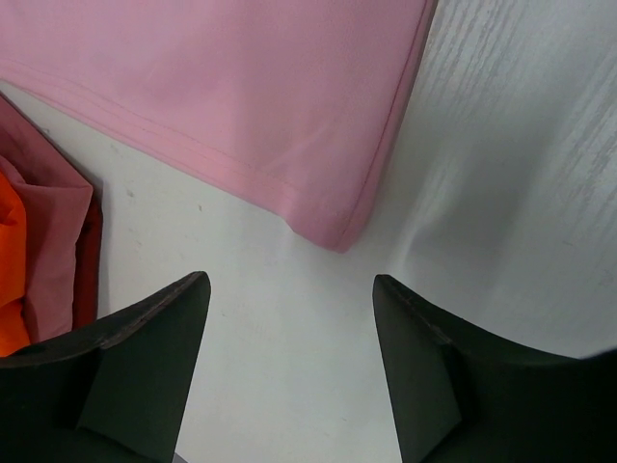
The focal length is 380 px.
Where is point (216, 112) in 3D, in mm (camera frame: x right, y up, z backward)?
(-44, 63, -189)

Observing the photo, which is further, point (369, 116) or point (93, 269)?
point (93, 269)

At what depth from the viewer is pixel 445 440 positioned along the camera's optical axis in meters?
0.076

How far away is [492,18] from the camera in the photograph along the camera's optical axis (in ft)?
0.394

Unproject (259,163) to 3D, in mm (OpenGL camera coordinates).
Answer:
(-22, 37, -188)

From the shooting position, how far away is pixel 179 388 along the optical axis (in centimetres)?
11.8

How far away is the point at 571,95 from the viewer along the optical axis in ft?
0.387

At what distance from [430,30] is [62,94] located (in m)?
0.233

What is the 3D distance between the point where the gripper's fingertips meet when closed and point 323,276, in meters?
0.050

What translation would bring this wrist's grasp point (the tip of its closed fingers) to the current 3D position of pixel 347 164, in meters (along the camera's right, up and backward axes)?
(0.024, 0.049, -0.016)

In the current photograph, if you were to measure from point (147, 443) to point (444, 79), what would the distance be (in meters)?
0.146

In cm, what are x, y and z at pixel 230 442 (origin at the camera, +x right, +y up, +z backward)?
(-6.3, -17.5, -32.0)

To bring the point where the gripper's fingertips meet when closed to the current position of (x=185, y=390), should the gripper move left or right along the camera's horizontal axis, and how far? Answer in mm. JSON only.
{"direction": "left", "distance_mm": 34}

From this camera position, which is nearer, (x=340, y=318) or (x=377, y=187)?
(x=377, y=187)

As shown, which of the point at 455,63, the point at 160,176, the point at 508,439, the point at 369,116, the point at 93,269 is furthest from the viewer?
the point at 93,269

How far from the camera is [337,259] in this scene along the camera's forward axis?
0.618ft

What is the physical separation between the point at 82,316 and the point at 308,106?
0.928 ft

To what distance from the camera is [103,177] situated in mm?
259

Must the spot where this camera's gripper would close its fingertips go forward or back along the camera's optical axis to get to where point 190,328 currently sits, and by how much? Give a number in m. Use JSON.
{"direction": "back", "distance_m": 0.021}

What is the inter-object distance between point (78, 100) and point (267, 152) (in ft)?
0.475

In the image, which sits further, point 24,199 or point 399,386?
point 24,199

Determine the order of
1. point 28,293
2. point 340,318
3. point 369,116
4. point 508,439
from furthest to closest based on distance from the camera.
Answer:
point 28,293
point 340,318
point 369,116
point 508,439

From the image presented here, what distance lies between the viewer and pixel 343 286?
0.193m

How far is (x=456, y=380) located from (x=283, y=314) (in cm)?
16.0

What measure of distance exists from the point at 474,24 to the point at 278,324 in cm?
17.8

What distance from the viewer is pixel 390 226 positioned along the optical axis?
0.167 meters

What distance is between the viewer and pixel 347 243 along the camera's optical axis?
182 mm
